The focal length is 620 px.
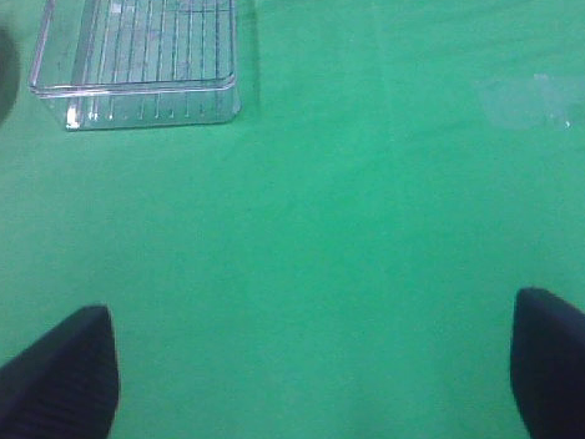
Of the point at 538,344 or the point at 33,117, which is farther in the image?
the point at 33,117

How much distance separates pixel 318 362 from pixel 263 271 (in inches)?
2.56

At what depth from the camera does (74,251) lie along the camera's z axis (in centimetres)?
39.4

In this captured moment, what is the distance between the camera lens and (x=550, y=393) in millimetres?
106

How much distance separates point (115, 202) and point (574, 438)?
35.4cm

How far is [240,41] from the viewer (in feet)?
1.59

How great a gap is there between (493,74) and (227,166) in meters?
0.22

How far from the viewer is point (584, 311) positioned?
37.5 cm

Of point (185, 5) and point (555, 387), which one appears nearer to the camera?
point (555, 387)

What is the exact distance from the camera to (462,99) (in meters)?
0.46

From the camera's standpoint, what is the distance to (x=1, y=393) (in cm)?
8.8

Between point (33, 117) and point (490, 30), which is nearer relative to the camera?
point (33, 117)

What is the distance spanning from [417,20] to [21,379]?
46.9 centimetres

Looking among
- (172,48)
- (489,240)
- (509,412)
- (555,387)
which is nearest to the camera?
(555,387)

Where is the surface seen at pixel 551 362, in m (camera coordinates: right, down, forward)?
(0.043, 0.023, 0.104)

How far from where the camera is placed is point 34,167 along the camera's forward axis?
425 mm

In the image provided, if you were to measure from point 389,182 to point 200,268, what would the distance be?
13.8 cm

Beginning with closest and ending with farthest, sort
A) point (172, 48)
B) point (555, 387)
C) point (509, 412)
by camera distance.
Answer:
1. point (555, 387)
2. point (509, 412)
3. point (172, 48)

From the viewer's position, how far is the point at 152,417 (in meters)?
0.34

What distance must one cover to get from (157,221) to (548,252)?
249 mm

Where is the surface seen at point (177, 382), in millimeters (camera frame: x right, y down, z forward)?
(-63, 90, 355)

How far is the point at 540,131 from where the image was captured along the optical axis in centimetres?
44.2

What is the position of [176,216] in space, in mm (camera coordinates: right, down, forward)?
(-75, -2, 407)
